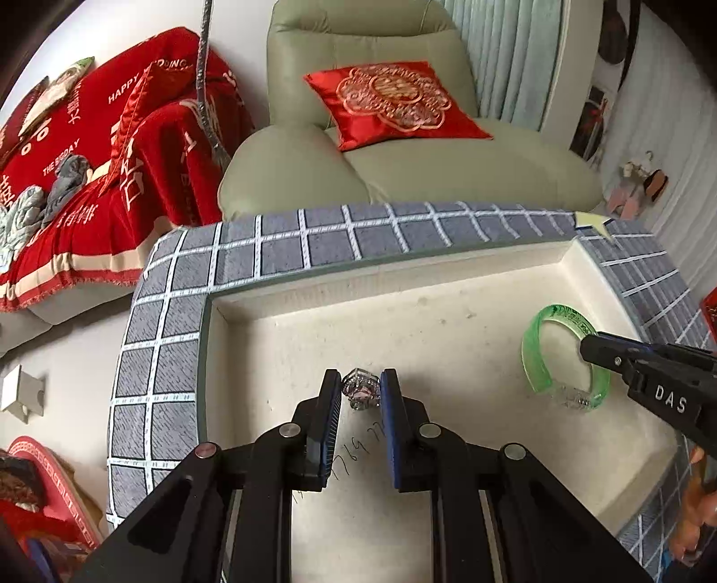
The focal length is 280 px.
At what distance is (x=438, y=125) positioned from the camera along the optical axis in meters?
0.570

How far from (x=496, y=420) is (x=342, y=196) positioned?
37.1cm

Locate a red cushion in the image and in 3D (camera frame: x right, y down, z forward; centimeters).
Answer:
(395, 103), at (8.3, -50.6, 55.1)

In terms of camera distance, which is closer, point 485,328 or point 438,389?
point 438,389

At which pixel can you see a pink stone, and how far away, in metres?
[360,388], 0.123 metres

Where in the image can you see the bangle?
(536, 359)

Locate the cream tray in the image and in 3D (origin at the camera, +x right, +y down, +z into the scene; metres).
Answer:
(403, 278), at (0.027, -0.018, 0.175)

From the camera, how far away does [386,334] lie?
0.545ft

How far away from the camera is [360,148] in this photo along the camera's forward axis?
565mm

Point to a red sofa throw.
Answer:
[90, 157]

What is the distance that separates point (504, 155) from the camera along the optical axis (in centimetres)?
53.7

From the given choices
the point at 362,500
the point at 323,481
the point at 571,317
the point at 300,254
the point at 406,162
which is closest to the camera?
the point at 323,481

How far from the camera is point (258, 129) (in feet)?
3.643

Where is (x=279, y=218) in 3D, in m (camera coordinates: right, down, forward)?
(-0.074, -0.080, 0.233)

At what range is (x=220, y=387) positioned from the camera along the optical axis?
0.130 m

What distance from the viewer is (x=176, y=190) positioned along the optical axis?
48.4 centimetres

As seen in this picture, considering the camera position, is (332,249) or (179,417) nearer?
(179,417)

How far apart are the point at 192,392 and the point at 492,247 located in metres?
0.218

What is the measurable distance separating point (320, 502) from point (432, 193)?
0.471 meters

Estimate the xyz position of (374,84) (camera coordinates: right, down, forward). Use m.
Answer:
(0.034, -0.593, 0.561)

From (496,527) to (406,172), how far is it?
53.6 cm

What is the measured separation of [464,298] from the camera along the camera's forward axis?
0.182 m
